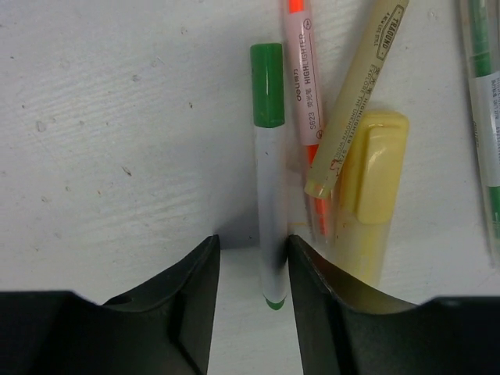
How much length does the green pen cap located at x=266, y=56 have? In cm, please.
3.1 cm
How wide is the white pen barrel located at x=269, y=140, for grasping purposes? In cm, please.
1.2 cm
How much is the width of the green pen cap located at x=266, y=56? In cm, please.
1.2 cm
